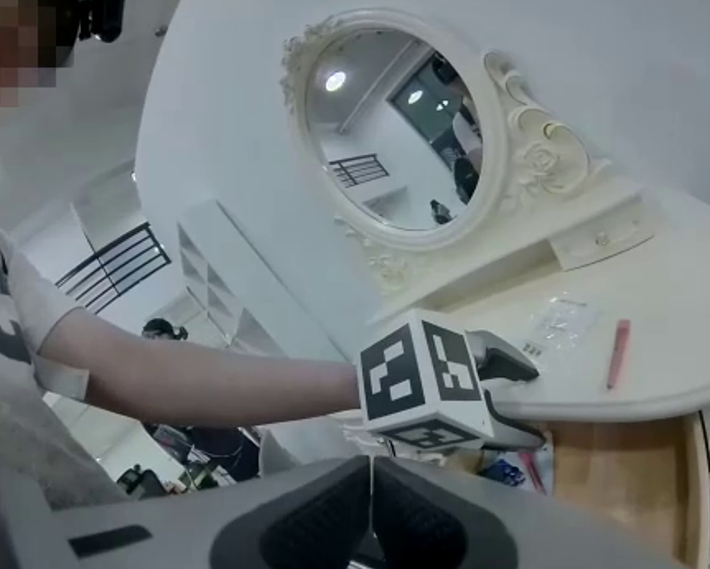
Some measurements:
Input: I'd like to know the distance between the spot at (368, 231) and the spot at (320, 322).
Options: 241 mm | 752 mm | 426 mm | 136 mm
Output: 752 mm
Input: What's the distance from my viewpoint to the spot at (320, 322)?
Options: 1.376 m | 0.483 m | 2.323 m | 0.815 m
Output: 1.376 m
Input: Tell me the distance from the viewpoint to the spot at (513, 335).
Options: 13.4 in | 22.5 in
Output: 13.4 in
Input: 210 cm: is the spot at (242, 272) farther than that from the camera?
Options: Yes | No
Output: No
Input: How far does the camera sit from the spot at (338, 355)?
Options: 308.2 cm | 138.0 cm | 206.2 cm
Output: 138.0 cm
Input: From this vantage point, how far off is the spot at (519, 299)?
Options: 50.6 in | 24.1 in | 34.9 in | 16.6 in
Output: 16.6 in
